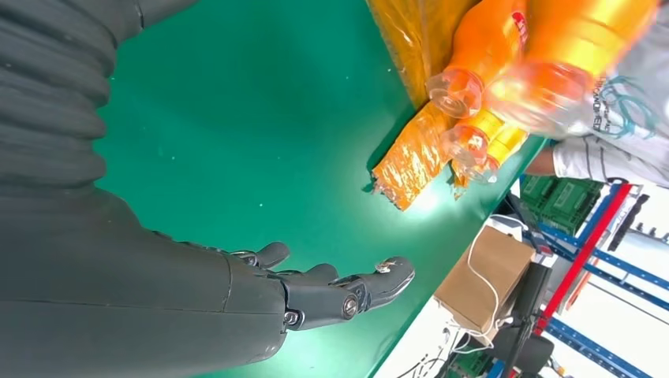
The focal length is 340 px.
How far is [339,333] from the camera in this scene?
1.741 feet

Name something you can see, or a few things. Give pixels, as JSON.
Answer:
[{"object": "clear caps", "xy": [521, 98]}, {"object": "yellow plastic sheet", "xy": [405, 161]}]

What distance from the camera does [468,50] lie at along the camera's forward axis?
1.151 feet

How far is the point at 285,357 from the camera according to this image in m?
0.456

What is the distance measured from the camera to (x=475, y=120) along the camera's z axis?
1.302ft

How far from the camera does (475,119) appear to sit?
39.7 cm

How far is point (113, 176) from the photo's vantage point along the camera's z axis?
223 mm

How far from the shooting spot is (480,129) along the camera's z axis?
0.393 m

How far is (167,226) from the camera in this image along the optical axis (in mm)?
263
